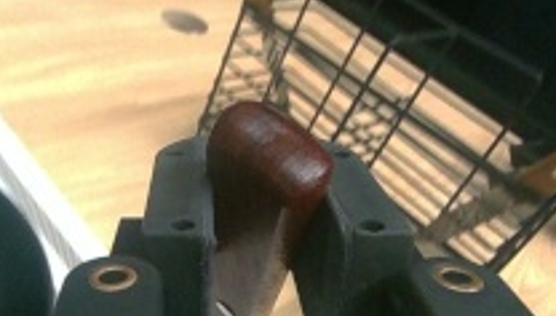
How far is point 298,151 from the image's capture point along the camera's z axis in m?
0.088

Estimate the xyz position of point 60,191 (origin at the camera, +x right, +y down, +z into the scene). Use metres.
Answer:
(-0.133, 0.020, 0.338)

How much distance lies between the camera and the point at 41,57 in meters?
0.439

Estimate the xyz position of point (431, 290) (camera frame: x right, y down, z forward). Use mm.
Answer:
(18, 16, 72)

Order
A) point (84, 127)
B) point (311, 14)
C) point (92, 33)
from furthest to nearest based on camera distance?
point (311, 14) > point (92, 33) > point (84, 127)

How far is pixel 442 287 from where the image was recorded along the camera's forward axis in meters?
0.073

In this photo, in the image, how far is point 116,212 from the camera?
342mm

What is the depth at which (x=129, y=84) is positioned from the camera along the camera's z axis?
0.458m

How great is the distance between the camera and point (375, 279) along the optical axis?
79 millimetres

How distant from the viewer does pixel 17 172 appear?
33.4 centimetres

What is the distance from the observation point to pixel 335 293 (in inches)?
3.20

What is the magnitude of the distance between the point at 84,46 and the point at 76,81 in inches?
2.26

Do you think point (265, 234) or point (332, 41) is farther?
point (332, 41)

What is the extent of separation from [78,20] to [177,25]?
0.337 ft

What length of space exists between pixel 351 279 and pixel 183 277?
0.022 m

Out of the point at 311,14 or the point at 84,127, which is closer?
the point at 84,127

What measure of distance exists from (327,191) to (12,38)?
17.06 inches

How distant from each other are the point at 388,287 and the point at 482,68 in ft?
4.829

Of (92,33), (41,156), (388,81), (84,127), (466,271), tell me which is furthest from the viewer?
(388,81)

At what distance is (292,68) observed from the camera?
1.927 ft

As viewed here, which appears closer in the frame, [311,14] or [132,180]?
[132,180]

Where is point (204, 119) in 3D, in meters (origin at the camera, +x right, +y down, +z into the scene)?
(-0.055, -0.029, 0.426)

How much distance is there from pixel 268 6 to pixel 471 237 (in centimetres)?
23.5
